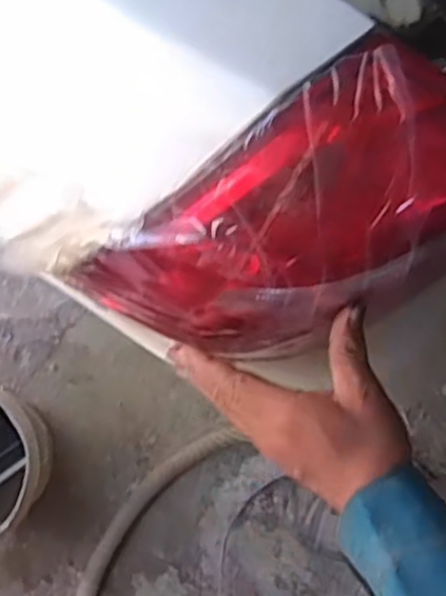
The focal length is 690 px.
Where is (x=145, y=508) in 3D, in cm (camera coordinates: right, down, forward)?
(-14.5, 38.6, 135.1)

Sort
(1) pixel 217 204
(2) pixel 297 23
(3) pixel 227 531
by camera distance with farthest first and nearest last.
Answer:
1. (3) pixel 227 531
2. (1) pixel 217 204
3. (2) pixel 297 23

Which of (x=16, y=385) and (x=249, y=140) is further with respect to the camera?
(x=16, y=385)

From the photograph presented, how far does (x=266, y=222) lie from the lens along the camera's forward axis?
36.5 cm

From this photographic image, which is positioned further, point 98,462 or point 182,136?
point 98,462

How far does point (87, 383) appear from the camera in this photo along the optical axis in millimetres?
1388

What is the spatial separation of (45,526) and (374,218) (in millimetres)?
1154

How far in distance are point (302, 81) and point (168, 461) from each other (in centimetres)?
112.1

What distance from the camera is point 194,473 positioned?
1357 mm

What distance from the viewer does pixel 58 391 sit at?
4.516 ft

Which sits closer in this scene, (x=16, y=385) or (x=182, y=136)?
(x=182, y=136)

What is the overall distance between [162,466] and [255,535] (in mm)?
215

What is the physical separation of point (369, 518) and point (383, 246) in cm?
17.7

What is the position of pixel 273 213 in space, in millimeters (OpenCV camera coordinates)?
(27, -45, 360)

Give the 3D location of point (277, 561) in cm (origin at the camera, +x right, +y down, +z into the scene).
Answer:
(10.1, 47.9, 134.9)

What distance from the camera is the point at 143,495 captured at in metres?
1.35

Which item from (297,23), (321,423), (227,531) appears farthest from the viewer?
(227,531)

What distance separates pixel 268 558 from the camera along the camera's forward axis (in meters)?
1.35

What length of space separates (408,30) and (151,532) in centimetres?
116.7

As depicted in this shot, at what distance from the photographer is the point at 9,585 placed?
4.353 ft

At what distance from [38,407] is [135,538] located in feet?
0.99

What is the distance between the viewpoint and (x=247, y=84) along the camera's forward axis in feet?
1.08

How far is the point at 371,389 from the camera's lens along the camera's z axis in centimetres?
47.0
